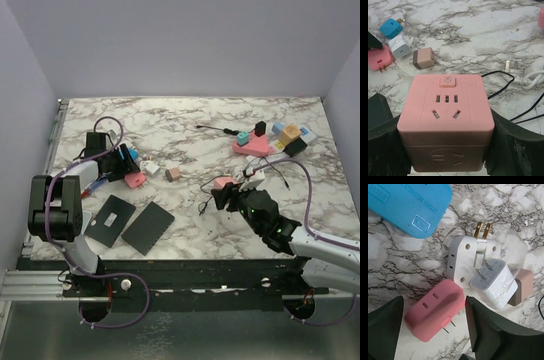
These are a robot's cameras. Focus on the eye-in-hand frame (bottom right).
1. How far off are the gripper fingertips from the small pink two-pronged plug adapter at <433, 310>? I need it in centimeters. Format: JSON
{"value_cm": 1.1}
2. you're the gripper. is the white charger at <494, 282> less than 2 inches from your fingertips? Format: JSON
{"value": false}
